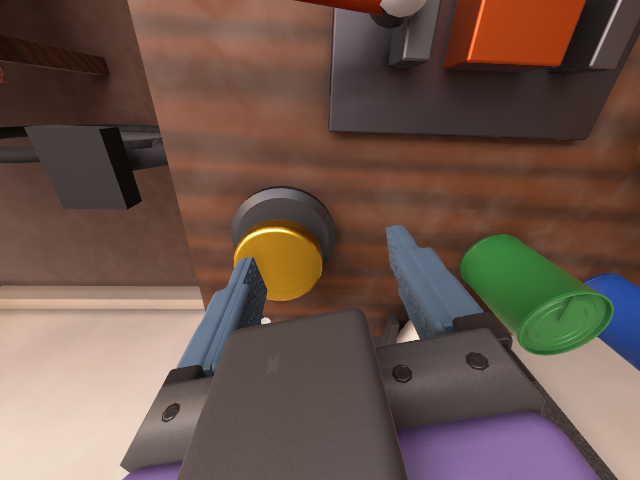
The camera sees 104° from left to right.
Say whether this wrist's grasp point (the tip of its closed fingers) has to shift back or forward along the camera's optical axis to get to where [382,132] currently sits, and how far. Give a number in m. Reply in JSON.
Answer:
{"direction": "forward", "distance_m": 0.048}

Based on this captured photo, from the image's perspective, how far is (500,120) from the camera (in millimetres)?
204

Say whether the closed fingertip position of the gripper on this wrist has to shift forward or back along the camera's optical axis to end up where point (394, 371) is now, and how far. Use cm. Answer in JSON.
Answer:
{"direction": "back", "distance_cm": 9.6}

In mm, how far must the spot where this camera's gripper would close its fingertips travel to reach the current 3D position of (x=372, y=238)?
121

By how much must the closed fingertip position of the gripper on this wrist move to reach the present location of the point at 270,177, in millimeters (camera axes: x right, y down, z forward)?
(-47, -70, 74)

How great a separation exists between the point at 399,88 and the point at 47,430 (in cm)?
129.7

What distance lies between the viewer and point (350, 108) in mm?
196

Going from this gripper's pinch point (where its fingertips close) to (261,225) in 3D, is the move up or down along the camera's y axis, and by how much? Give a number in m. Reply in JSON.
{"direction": "up", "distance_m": 0.024}

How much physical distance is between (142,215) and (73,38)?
24.40 inches

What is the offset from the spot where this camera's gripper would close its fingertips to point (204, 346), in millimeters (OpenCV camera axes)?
(-46, 28, -61)

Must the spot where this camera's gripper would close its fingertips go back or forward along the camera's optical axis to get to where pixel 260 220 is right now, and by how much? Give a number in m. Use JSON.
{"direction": "forward", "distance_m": 0.079}

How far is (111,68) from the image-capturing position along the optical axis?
0.86 meters

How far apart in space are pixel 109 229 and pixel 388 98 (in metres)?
1.38

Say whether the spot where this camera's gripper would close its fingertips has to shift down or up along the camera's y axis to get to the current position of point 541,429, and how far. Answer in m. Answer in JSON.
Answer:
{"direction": "down", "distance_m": 0.022}

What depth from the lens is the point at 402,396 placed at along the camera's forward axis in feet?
0.19

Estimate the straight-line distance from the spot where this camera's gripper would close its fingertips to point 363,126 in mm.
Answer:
118

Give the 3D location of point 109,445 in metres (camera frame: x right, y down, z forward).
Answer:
(-0.632, 0.617, 0.756)

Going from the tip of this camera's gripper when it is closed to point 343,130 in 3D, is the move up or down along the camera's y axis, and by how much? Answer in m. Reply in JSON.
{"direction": "up", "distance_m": 0.101}

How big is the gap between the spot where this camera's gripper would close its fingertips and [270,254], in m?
0.06

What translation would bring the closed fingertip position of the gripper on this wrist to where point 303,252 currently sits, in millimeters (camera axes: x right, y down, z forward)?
(-15, -3, 43)
